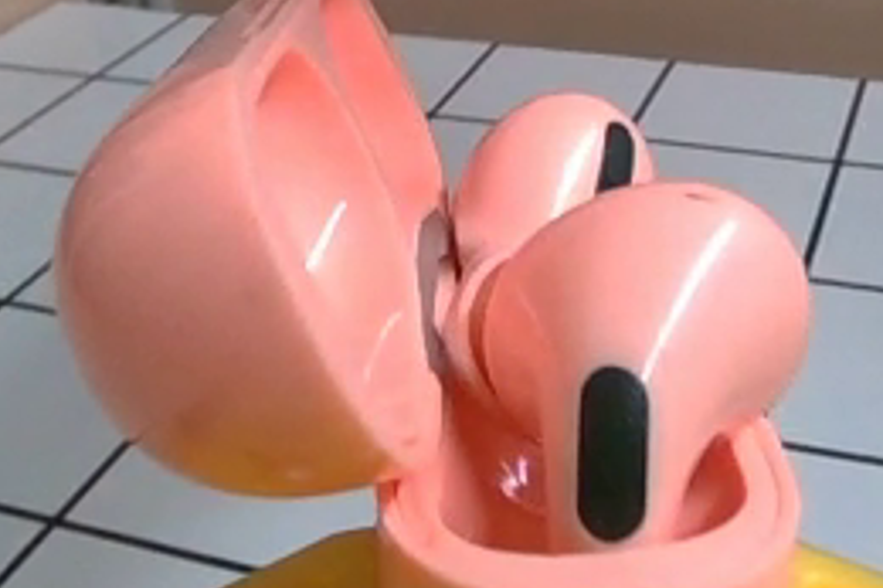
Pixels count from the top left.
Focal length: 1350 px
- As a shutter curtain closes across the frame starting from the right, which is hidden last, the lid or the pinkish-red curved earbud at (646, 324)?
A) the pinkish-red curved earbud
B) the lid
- B
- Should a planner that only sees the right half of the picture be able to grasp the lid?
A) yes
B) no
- B
